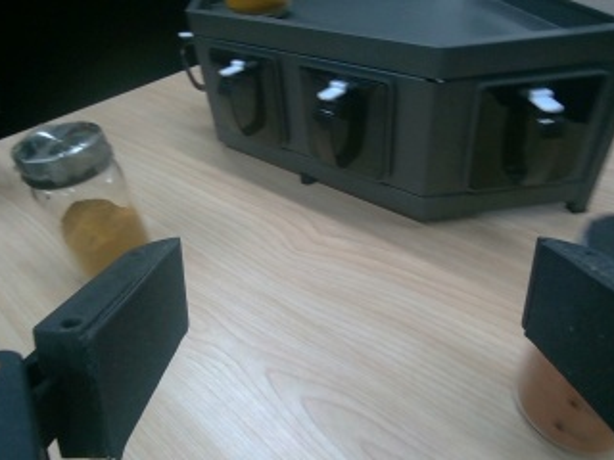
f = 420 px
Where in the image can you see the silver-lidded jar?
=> <85, 196>
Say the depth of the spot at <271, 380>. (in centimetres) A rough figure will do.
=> 23
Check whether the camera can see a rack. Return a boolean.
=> True
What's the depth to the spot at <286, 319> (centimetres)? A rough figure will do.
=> 27
